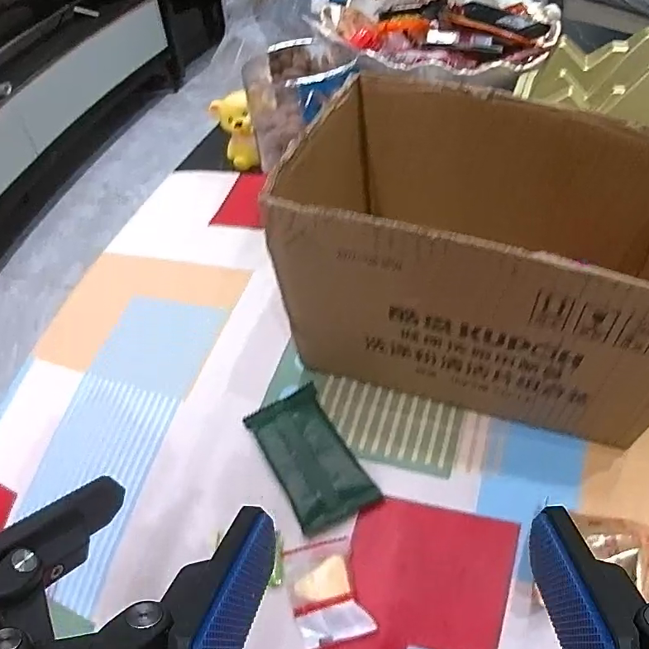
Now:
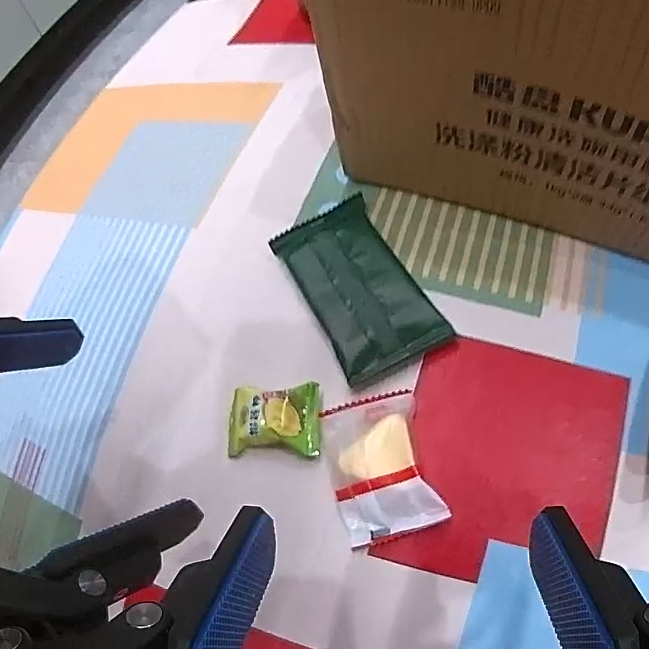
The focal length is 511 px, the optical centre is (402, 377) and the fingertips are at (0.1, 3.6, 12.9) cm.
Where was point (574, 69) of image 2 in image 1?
[458, 305]
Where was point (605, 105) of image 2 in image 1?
[484, 327]
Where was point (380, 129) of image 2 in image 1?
[325, 337]
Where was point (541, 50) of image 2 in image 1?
[433, 292]
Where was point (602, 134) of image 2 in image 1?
[485, 345]
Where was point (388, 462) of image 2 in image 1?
[331, 589]
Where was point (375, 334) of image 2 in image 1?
[322, 495]
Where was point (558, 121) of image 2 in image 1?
[452, 338]
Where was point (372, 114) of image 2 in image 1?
[318, 327]
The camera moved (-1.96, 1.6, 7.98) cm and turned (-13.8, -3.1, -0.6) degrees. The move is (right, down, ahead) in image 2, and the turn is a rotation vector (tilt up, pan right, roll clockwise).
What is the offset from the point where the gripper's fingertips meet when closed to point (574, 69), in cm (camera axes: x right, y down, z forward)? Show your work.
Same point in image 1: (458, 305)
Lens distortion: too large to triangulate
Depth: about 14.8 cm
Right of the camera: about 6.0 cm
Down from the camera: about -10.8 cm
From the fingertips = (right, down, depth) - fingertips = (6.0, -10.8, 14.8) - (0.1, 3.6, 12.9) = (5.9, -14.4, 1.9) cm
Is that point where the fingertips would close? no
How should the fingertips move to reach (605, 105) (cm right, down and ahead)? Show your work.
Same point in image 1: (484, 327)
Lens distortion: too large to triangulate
Depth: about 15.8 cm
Right of the camera: about 7.5 cm
Down from the camera: about -10.0 cm
From the fingertips = (right, down, depth) - fingertips = (7.5, -10.0, 15.8) - (0.1, 3.6, 12.9) = (7.4, -13.6, 2.9) cm
Is that point where the fingertips would close? no
